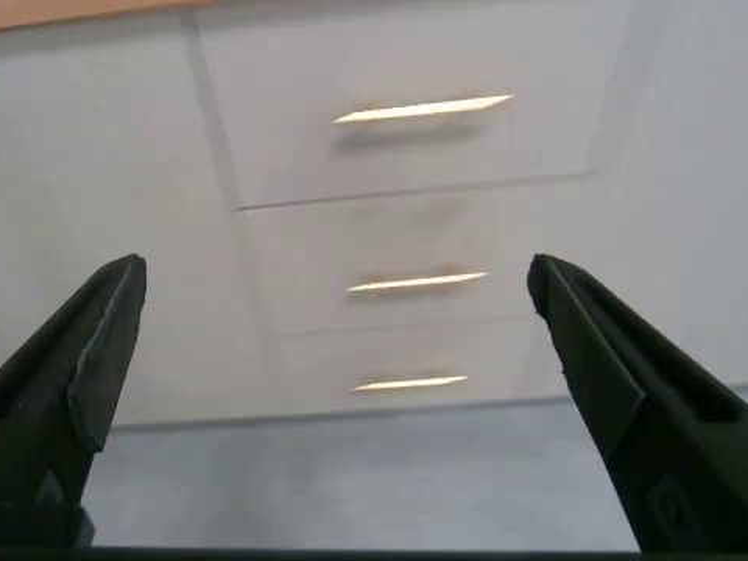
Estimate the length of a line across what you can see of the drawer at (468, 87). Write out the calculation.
Physical size ~ 36.6 cm
Opposite edges: (218, 107), (608, 77)
Apparent size = sqrt((608 - 218)**2 + (107 - 77)**2) = 391 px
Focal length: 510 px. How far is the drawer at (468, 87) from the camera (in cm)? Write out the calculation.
Distance from the camera = focal length * physical size / apparent size = 510 * 36.6 / 391 = 47.7 cm
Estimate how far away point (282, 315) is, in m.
0.69
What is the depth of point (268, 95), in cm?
47.9
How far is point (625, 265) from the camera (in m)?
0.63
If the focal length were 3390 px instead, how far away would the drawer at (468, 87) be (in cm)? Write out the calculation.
Distance from the camera = focal length * physical size / apparent size = 3390 * 36.6 / 391 = 317.3 cm
